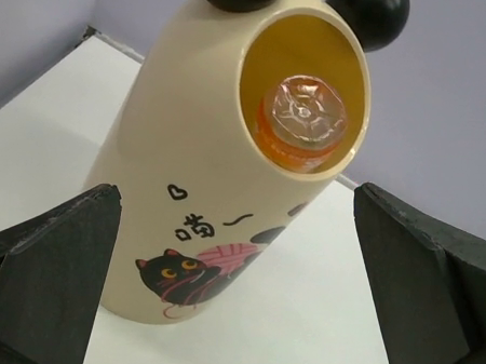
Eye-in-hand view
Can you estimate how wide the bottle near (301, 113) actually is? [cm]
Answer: Around 6.0 centimeters, I'd say.
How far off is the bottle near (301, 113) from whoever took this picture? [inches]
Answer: Roughly 11.4 inches from the viewpoint.
